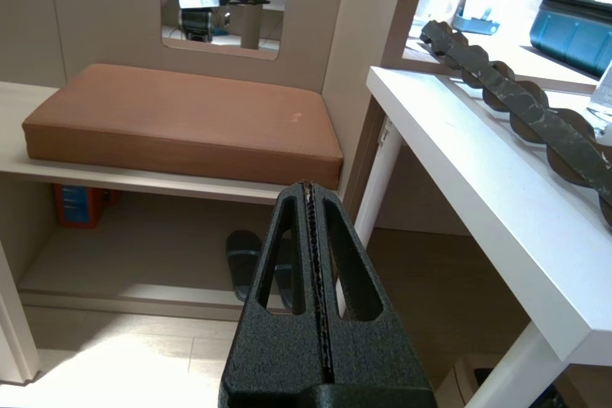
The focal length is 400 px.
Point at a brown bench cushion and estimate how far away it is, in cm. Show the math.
Location: (133, 117)
Edges: (37, 108), (335, 138)
Apparent size = sqrt((335 - 37)**2 + (138 - 108)**2) = 300 px
Actual size ~ 64.6 cm
Depth = focal length * actual size / apparent size = 400 * 64.6 / 300 = 86.1 cm
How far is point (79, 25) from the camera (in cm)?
105.5
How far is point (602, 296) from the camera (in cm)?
25.3
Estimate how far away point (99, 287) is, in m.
1.025
